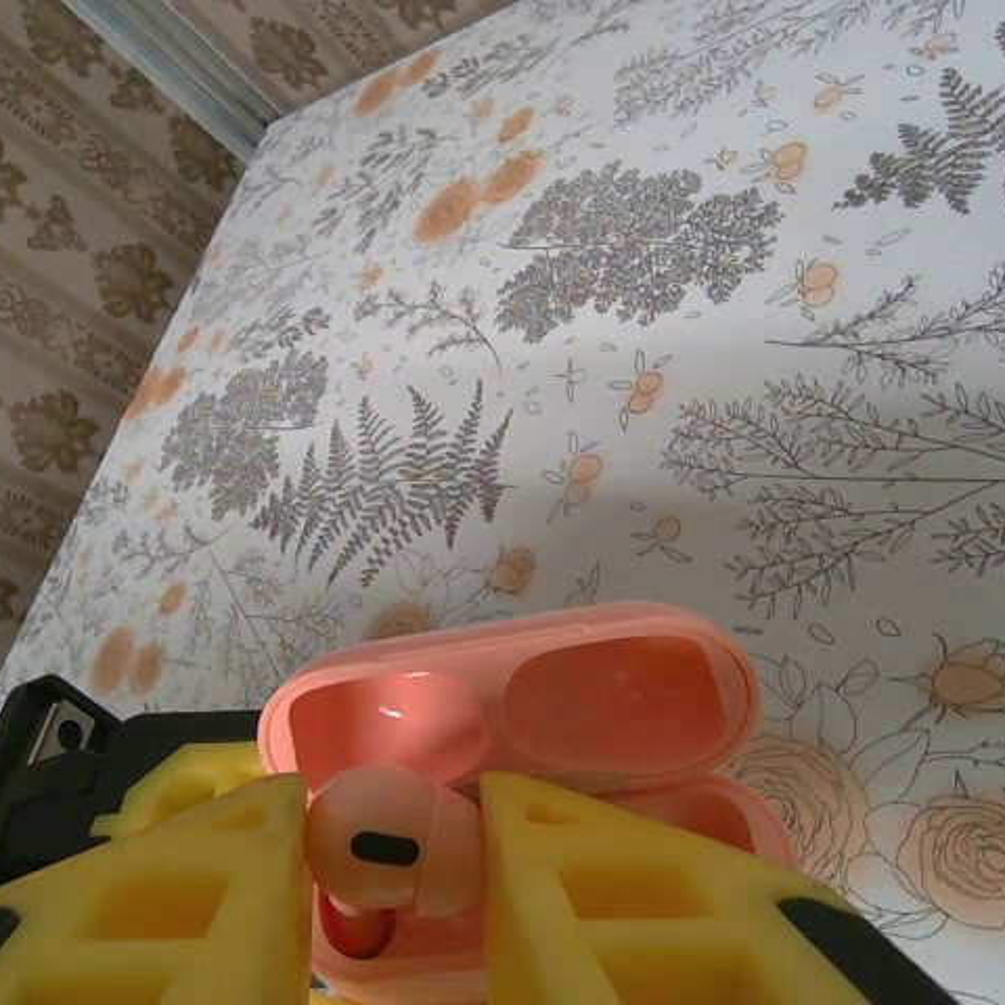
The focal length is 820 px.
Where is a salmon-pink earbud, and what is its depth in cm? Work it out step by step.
Position in the image: (390, 836)
Edge pixels: (394, 767), (394, 907)
Apparent span = 907 - 767 = 140 px
Real span ≈ 1.4 cm
Depth = focal length · real span / apparent span = 820 · 1.4 / 140 = 8.2 cm
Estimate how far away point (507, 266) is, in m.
0.371
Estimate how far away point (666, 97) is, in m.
0.348
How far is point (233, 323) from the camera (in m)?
0.547
